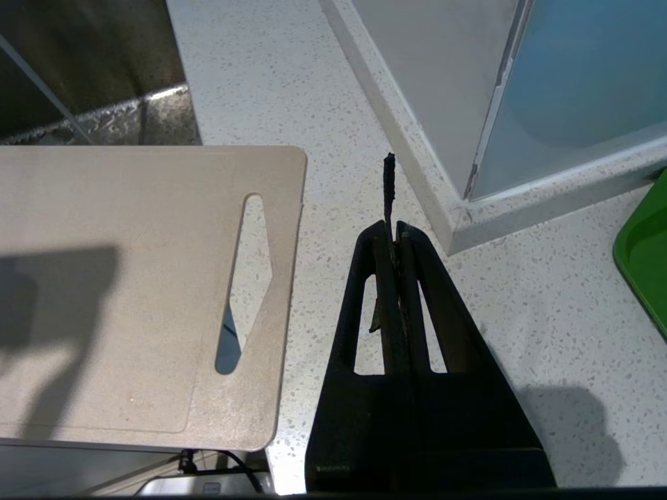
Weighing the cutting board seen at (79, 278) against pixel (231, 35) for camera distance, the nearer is the cutting board seen at (79, 278).
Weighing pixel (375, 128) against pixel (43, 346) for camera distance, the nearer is pixel (43, 346).
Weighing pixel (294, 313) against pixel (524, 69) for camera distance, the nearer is pixel (524, 69).
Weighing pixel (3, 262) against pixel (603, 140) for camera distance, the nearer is pixel (603, 140).
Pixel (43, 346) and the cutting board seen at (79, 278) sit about 6.3 cm from each other.
